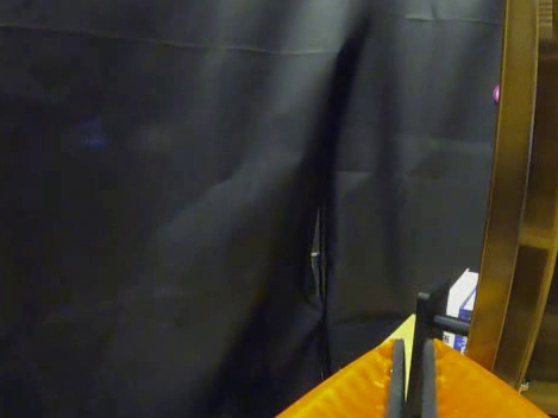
The depth of the spot at pixel x=459, y=11 exceeds that of the spot at pixel x=139, y=350 by 0.097 m.
From the lens, the spot at pixel x=388, y=241 is about 0.732 m away.
The distance separating the spot at pixel x=157, y=229 and the spot at pixel x=471, y=390 is roughly 0.440 m.
The z-distance from the camera to the spot at pixel x=273, y=17 is 0.498 m.
The distance between the camera and the spot at pixel x=374, y=165 comes out to 0.674 m.
